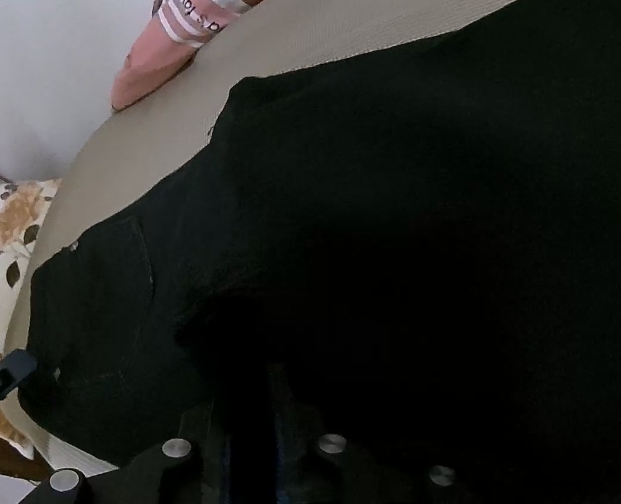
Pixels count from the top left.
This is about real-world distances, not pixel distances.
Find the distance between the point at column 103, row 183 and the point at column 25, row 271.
Around 37.1 centimeters.
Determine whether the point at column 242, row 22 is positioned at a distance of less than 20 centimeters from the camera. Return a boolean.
False
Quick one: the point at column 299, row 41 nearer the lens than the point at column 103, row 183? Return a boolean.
True
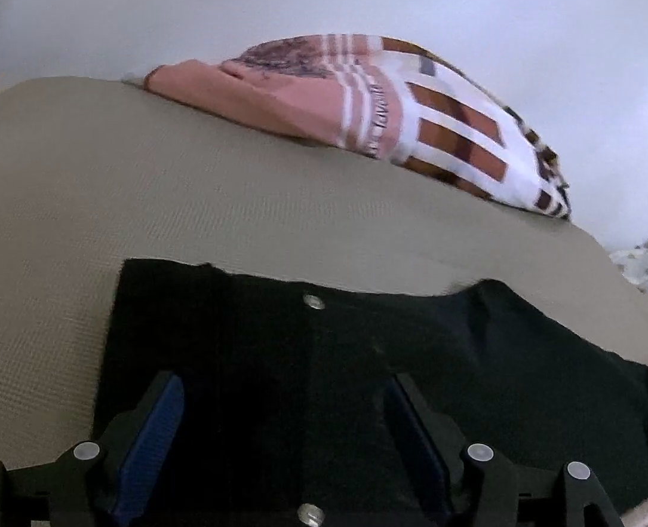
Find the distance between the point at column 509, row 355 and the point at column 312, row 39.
Around 55.3 centimeters.
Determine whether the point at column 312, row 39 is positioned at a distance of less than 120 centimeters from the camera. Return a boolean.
True
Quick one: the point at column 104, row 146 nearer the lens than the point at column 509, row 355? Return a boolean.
False
